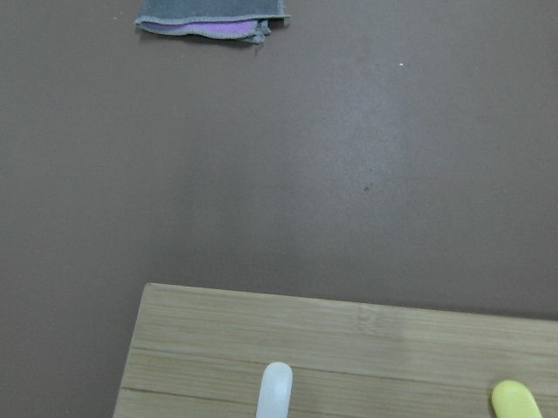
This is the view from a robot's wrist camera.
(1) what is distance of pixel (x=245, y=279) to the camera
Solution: Approximately 27.6 centimetres.
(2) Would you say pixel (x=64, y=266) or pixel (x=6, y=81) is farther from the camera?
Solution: Pixel (x=6, y=81).
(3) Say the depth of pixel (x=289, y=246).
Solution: Approximately 28.4 centimetres.
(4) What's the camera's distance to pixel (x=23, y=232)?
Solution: Approximately 29.9 centimetres.
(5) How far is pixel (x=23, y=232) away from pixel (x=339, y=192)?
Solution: Approximately 23.6 centimetres.
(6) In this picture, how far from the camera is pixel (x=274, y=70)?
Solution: Approximately 34.6 centimetres.
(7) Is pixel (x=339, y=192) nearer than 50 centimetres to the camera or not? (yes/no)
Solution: Yes.
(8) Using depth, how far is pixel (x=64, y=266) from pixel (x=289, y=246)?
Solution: Approximately 16.2 centimetres.
